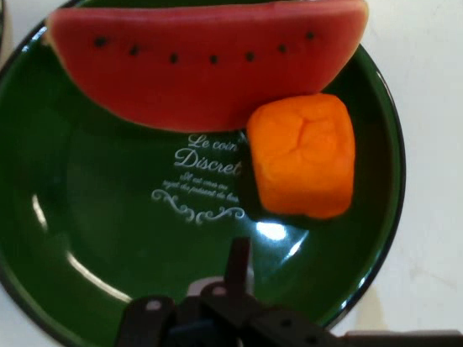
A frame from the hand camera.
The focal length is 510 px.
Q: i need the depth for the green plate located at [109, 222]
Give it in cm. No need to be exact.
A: Depth: 28 cm.
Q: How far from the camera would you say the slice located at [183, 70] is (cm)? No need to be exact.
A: Looks like 25 cm.
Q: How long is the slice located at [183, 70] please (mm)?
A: close to 139 mm
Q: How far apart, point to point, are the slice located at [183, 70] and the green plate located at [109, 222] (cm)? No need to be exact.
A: About 10 cm apart.
